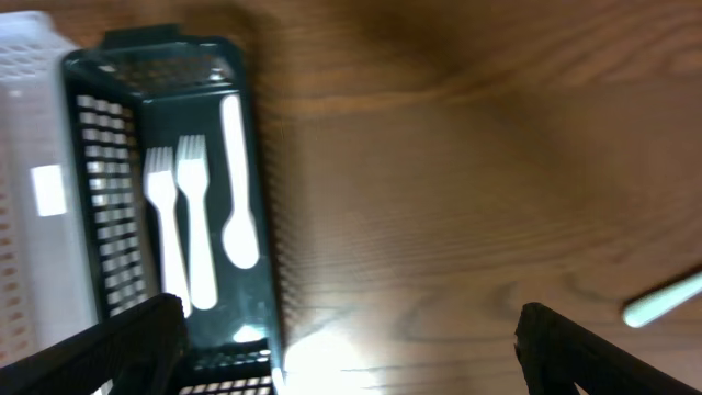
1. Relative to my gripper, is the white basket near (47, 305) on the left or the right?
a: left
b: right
a
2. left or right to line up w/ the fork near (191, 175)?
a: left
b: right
a
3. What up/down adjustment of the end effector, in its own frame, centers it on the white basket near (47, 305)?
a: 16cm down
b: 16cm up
a
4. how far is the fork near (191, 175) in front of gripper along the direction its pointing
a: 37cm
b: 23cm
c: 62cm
b
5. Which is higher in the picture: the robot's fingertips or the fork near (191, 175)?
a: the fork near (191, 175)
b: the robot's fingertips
a
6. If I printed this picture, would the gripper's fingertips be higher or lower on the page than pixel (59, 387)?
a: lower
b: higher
b
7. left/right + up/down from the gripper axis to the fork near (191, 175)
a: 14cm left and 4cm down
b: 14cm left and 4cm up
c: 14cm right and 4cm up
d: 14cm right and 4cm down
a
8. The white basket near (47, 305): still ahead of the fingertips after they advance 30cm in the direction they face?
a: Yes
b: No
b
